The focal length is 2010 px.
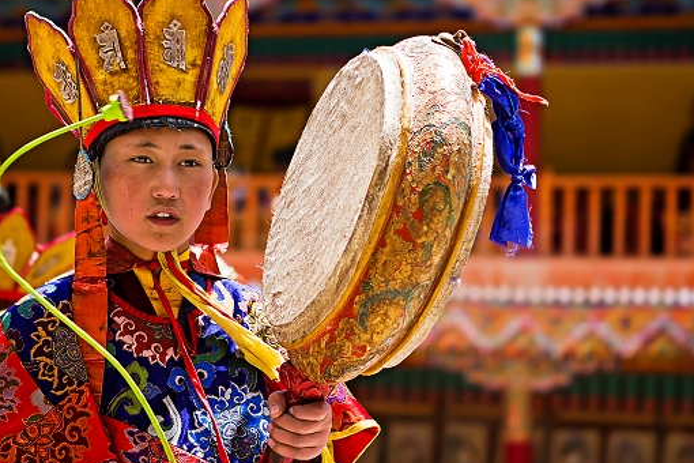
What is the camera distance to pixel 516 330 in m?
11.6

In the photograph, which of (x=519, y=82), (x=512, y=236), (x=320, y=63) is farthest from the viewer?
(x=320, y=63)

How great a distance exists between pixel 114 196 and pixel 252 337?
14.0 inches

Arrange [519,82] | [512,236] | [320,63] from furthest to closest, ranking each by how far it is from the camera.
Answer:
[320,63], [519,82], [512,236]

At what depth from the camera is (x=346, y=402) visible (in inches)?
150

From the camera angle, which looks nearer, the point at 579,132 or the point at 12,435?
the point at 12,435

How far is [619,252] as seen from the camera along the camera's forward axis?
1168 cm

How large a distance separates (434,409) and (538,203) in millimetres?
2613

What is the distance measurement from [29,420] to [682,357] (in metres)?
10.0

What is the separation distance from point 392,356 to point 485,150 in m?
0.37

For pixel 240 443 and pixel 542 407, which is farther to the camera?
pixel 542 407

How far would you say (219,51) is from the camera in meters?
3.73

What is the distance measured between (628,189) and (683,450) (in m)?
1.77

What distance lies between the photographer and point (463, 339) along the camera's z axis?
1176 cm

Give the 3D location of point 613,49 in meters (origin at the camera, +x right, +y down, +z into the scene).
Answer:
(1.81, -1.24, 13.72)

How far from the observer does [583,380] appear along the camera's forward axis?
44.5 ft

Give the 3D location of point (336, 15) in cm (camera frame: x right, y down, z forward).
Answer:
(-7, -152, 1414)

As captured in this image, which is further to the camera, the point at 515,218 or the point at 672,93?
the point at 672,93

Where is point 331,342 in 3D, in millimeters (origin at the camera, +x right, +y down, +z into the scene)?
(-25, 178, 3240)

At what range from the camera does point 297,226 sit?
358 cm

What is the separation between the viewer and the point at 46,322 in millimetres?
3599

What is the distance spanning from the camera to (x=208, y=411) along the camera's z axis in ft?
11.9

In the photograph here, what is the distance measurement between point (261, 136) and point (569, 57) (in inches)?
89.8
